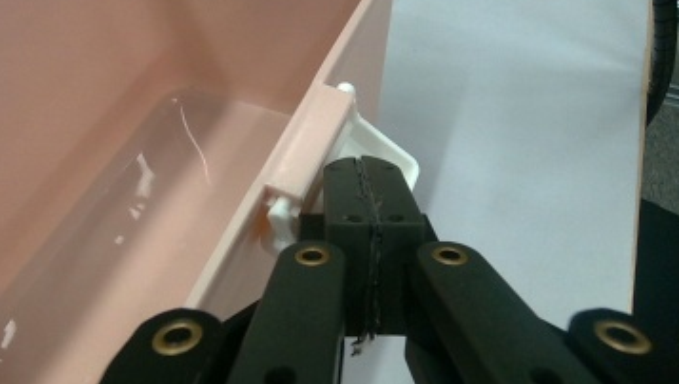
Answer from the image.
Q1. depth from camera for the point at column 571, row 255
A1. roughly 21.5 cm

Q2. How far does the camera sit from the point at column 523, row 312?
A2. roughly 6.2 cm

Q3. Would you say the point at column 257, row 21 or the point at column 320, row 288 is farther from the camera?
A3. the point at column 257, row 21

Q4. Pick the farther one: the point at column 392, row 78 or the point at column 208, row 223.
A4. the point at column 392, row 78

